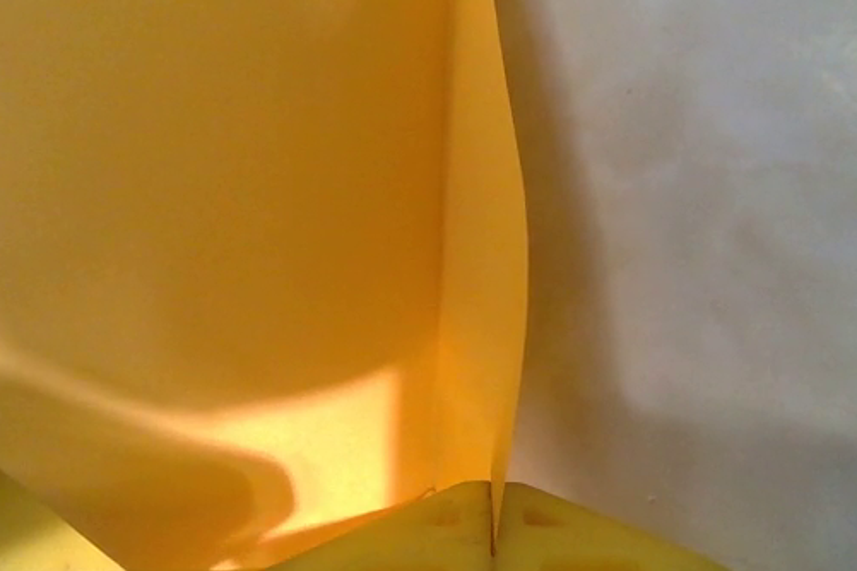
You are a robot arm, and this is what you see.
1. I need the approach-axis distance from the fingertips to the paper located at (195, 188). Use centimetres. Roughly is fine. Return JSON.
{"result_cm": 3}
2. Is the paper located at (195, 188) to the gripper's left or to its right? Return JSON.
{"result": "left"}
